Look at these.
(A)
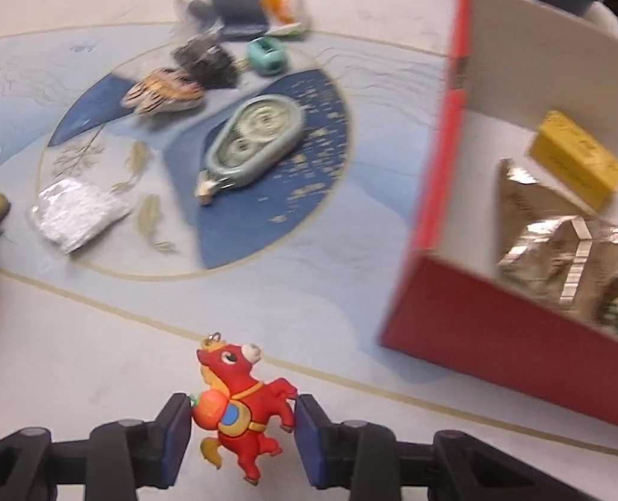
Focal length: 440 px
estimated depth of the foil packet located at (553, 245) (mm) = 223
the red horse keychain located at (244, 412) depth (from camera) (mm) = 136
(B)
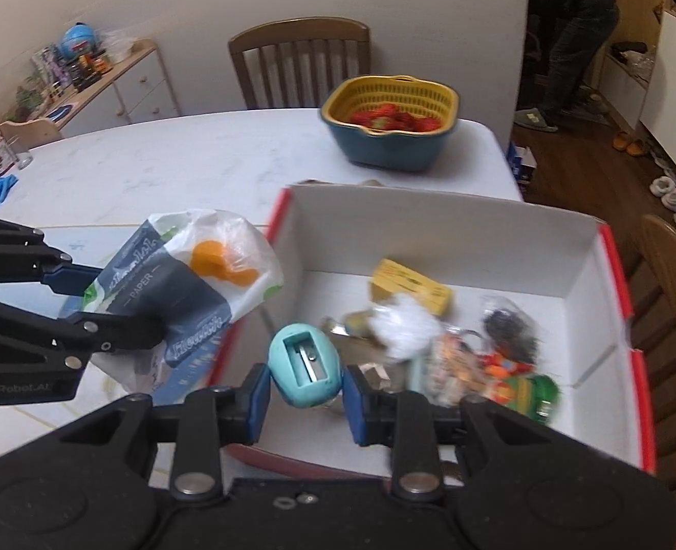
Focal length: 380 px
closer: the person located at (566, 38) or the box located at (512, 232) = box
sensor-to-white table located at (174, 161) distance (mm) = 571
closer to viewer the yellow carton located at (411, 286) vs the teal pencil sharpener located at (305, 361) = teal pencil sharpener
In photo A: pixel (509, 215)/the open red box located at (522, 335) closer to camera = open red box located at (522, 335)
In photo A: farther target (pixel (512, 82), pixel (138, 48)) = pixel (138, 48)
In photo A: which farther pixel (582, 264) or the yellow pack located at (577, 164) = yellow pack located at (577, 164)
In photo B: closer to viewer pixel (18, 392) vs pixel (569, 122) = pixel (18, 392)
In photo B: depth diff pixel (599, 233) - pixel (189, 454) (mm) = 211
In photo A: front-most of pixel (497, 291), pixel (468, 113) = pixel (497, 291)
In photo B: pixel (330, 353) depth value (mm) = 142
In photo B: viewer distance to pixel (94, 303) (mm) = 166
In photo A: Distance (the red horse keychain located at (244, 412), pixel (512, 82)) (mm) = 291
